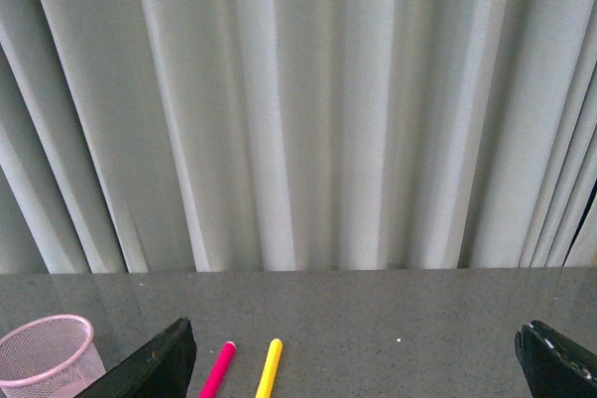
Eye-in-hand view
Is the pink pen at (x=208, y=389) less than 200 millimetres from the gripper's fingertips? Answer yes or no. No
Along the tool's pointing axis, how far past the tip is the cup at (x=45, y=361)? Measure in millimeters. 213 millimetres more.
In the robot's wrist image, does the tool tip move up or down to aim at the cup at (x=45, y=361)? Camera frame says down.
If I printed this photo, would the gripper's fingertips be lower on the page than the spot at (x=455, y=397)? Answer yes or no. No.
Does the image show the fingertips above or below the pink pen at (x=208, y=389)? In the image, the fingertips are above the pink pen at (x=208, y=389).
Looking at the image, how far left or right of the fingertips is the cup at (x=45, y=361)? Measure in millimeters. Approximately 292 millimetres to the left.
